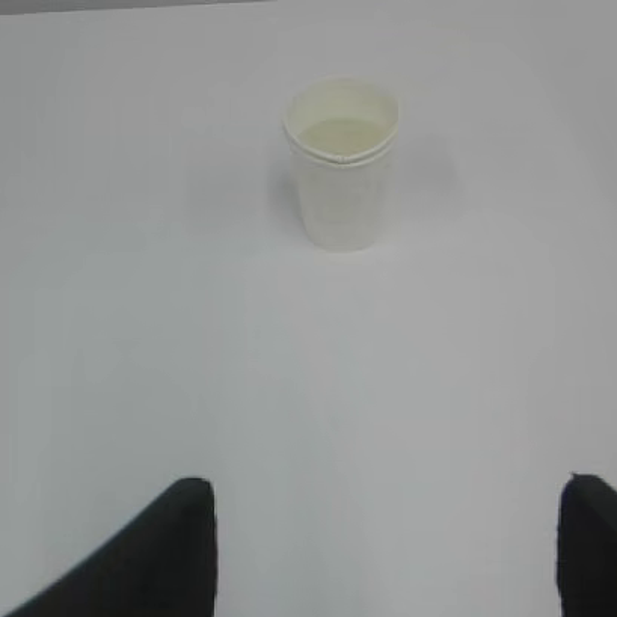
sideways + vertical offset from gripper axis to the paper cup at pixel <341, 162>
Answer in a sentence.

You point straight at the paper cup at pixel <341, 162> after moving 22 mm to the left and 21 mm up.

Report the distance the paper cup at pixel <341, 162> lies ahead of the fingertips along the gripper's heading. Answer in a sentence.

Along the tool axis, the paper cup at pixel <341, 162> sits beyond the tool tip by 308 mm.

